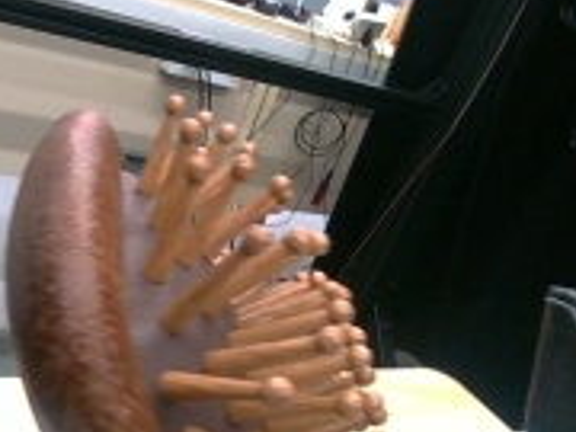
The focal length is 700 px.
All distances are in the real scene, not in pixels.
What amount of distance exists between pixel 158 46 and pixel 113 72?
0.340m

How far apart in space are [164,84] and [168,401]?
4.484 feet

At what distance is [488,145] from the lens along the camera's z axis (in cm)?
139.9

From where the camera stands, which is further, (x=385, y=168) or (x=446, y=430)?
(x=385, y=168)

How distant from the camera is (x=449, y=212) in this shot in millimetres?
1460

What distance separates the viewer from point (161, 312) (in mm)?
70

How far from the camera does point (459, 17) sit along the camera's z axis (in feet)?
4.354

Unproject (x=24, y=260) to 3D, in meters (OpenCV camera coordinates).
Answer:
(-0.026, 0.004, 0.066)

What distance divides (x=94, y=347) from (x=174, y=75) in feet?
4.510

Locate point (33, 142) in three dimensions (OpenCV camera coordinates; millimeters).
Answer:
(-494, -146, 1307)

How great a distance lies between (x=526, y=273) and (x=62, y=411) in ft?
4.893

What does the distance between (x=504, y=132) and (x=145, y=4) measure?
699mm

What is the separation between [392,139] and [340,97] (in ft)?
0.640

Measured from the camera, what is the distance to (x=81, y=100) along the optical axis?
51.77 inches

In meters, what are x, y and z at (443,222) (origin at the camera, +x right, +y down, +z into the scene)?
(0.300, 0.017, 1.472)

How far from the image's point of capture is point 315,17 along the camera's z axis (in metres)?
1.643

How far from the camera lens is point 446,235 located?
148.2cm

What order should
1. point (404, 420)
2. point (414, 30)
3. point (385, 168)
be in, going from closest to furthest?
point (404, 420), point (414, 30), point (385, 168)

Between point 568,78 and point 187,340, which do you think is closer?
point 187,340

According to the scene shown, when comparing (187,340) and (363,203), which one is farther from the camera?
(363,203)

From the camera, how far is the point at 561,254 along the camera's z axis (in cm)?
141.8

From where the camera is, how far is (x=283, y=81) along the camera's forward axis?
1160 mm

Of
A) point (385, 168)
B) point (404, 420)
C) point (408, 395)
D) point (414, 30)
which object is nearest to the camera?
point (404, 420)
